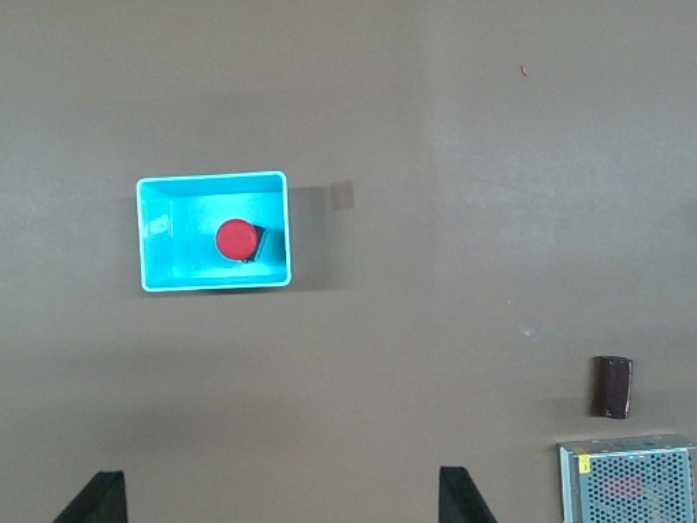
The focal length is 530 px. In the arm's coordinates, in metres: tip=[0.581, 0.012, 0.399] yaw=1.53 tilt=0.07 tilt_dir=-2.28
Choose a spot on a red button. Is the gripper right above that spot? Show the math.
Red button: pixel (237, 234)
Where the gripper would land: (331, 321)
Error right in the image ≈ -0.083 m
Error up in the image ≈ 0.092 m
Image right, in the arm's axes = (cos(yaw), sin(yaw)) = (cos(1.53), sin(1.53)) = (0.041, 0.999)
Image up, in the arm's axes = (-sin(yaw), cos(yaw)) = (-0.999, 0.041)
Move = error right · image right + error up · image up = -0.083 · (0.041, 0.999) + 0.092 · (-0.999, 0.041) = (-0.095, -0.079) m
Target = tip + move = (0.581, 0.012) + (-0.095, -0.079) = (0.486, -0.067) m
Distance to move = √((-0.095)² + (-0.079)²) = 0.124 m
Lined up (within 0.02 m)? 0.124 ≥ 0.02, so no
